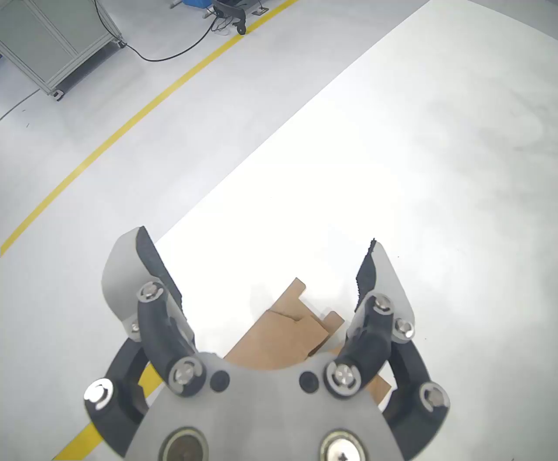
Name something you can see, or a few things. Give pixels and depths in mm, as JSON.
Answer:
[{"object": "carton", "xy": [286, 335], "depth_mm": 246}]

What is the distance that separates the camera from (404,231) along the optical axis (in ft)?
0.926

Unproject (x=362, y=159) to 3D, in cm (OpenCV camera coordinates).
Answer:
(15.4, -11.9, 32.9)

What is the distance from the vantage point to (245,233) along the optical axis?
31.9 centimetres

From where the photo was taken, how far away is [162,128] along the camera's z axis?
4.518 ft

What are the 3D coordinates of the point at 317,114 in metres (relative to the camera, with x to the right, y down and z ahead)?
(0.092, -0.218, 0.373)

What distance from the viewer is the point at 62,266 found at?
3.675 ft

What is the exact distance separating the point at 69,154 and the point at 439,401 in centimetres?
219.6

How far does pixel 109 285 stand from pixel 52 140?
2449 mm

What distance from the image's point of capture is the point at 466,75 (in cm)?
35.2

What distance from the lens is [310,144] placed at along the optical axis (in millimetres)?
354

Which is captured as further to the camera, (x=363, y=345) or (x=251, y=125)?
(x=251, y=125)

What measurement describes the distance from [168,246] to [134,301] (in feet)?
0.874

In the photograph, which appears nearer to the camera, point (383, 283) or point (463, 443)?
point (383, 283)

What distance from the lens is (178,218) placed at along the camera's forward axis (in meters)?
1.093

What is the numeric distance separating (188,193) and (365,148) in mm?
1003

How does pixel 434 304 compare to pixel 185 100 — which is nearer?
pixel 434 304

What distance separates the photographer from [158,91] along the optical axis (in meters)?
1.545
